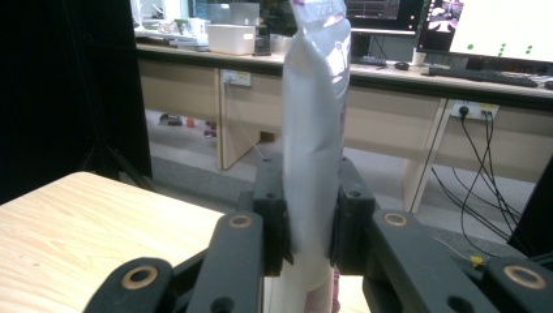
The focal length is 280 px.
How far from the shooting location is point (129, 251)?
415 mm

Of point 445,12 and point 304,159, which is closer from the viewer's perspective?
point 304,159

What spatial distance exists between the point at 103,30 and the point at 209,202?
962 millimetres

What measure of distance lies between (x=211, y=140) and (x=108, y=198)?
5.947 feet

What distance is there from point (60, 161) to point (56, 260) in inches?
46.82

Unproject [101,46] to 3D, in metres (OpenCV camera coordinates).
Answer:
(-0.771, -0.486, 1.236)

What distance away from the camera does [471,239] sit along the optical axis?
142.3 cm

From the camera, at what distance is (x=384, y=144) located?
150.2 cm

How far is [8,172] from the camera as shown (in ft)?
3.763

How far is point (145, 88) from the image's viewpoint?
1839 millimetres

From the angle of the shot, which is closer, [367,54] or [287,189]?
[287,189]

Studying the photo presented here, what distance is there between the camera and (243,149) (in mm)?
2035

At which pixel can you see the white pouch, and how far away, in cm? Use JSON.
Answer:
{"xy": [314, 118], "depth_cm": 6.5}

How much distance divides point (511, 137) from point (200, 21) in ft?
5.950

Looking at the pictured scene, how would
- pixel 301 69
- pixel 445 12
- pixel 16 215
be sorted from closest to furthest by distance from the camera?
pixel 301 69, pixel 16 215, pixel 445 12

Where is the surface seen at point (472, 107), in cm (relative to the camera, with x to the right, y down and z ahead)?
(88.1, -22.1, 126.3)

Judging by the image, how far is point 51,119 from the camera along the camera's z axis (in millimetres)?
1253

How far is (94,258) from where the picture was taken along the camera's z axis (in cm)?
39.9
